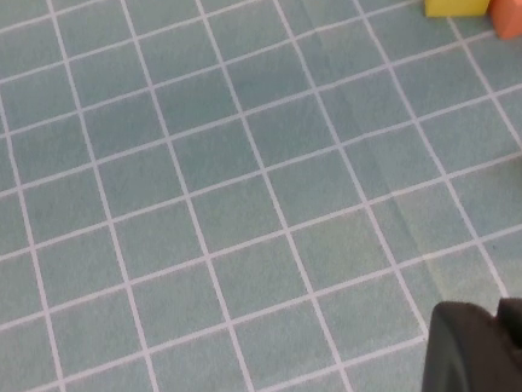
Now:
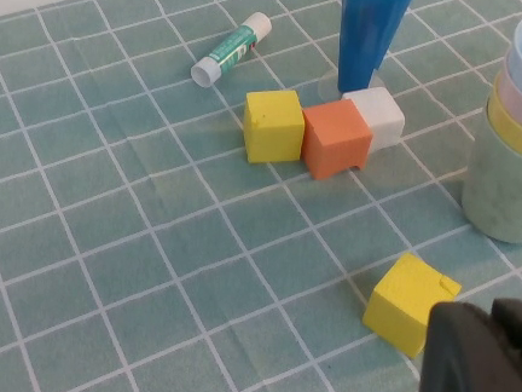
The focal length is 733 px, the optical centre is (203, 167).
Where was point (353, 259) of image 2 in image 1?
out of view
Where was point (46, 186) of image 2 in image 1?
[209, 37]
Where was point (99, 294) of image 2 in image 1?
[261, 155]
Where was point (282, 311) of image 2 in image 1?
[449, 186]
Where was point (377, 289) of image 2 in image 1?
out of view
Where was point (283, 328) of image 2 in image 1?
[448, 203]
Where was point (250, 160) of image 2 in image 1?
[428, 13]
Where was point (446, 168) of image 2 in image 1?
out of view
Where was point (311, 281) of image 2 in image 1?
[483, 155]
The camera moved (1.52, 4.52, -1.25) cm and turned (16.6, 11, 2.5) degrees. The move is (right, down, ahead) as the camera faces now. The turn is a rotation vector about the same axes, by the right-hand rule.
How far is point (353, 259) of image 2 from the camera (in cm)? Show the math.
Match in image 1: out of view, so can't triangulate
Depth ≈ 46.5 cm
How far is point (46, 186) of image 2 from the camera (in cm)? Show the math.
Match in image 1: (209, 37)
Lens distortion: small
Without the rotation = (209, 37) rotated by (-16.6, -11, -2.5) degrees = (65, 254)
Parallax in y = 254 − 186 = 68 px
Pixels from centre = 254 − 167 = 87 px
Depth = (focal length × move down − pixels from centre × move ahead) ÷ parallax = (733 × 4.52 − 87 × (-1.25)) ÷ 68 = (3313.16 − (-108.75)) ÷ 68 = 3421.91 ÷ 68 = 50.3 cm
